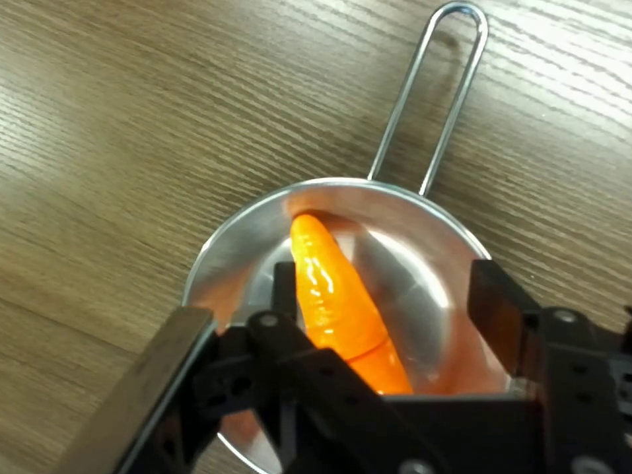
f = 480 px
Which is farther out, the silver pan at (408, 264) or pixel (303, 399)? the silver pan at (408, 264)
What's the camera depth reading for pixel (237, 237)? 207 mm
Which is at less depth: pixel (572, 253) or pixel (566, 432)? pixel (566, 432)
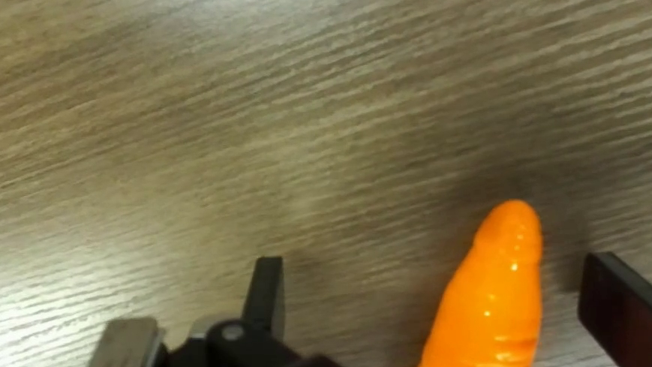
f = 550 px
Which is farther out, the orange carrot at (491, 314) or pixel (380, 294)? pixel (380, 294)
What's the camera depth reading for pixel (519, 254)? 151 mm
Which is at less depth: pixel (160, 275) or pixel (440, 59)? pixel (440, 59)
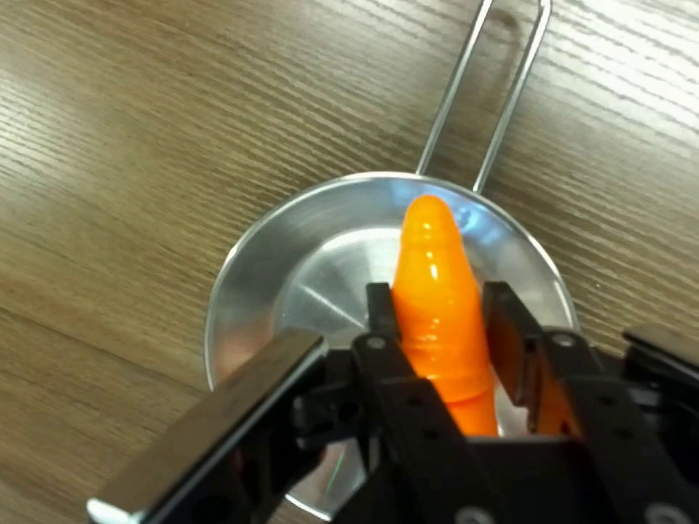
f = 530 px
Which is farther out, the pan at (312, 284) or pixel (638, 354)? the pan at (312, 284)
What's the camera depth reading for pixel (569, 429)? 94 mm
Which is at less depth: pixel (147, 343) or pixel (678, 200)? pixel (678, 200)
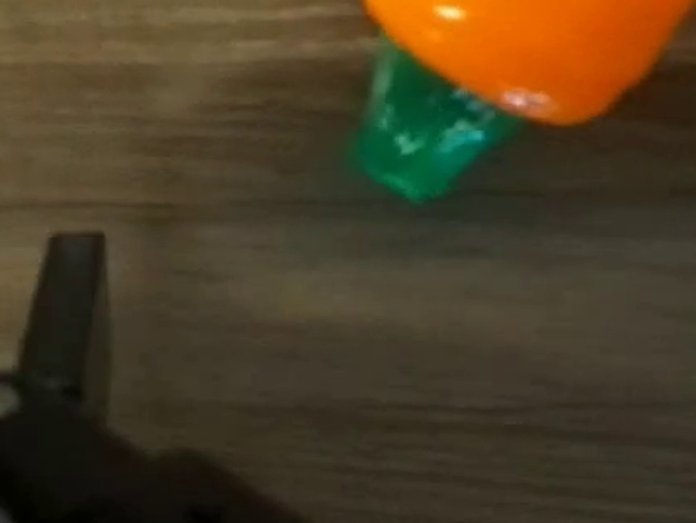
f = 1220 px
Which is farther out, pixel (39, 340) or pixel (9, 493)? pixel (39, 340)
What's the camera depth reading for pixel (620, 238)? 172 mm
Which is at less depth: pixel (479, 14) or pixel (199, 441)? pixel (479, 14)
